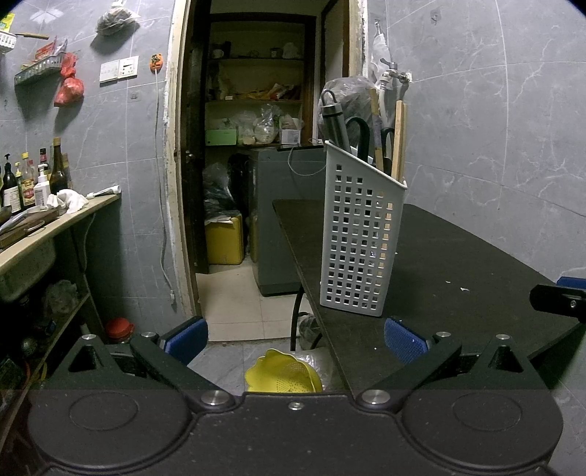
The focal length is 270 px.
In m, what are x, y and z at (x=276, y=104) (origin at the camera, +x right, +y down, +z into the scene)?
(-0.162, -1.215, 2.013)

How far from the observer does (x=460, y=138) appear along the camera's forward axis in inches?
23.95

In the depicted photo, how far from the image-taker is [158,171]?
36.45 inches

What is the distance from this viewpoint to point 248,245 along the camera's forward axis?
2.133m

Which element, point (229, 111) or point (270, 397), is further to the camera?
point (229, 111)

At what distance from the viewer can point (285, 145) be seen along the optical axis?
2.059 metres

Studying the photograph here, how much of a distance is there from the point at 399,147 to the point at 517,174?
406 millimetres

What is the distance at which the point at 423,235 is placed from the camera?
0.561 metres

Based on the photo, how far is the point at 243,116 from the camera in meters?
2.019

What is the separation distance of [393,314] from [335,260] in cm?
9.3

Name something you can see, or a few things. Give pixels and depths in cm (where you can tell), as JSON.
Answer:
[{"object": "yellow colander", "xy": [284, 373]}, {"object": "black table", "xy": [457, 263], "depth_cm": 42.6}, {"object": "doorway", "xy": [256, 146]}, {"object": "white perforated utensil holder", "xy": [360, 234], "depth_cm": 26.6}]

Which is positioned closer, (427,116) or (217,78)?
(427,116)

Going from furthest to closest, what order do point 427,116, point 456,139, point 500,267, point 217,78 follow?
point 217,78 → point 427,116 → point 456,139 → point 500,267

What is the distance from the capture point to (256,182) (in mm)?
1434

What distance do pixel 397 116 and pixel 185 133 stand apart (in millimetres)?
1018

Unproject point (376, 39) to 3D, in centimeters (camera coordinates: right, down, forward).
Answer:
(32.3, -85.5, 81.9)

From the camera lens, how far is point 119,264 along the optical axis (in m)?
1.016

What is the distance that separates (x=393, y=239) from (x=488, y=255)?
1.236 ft
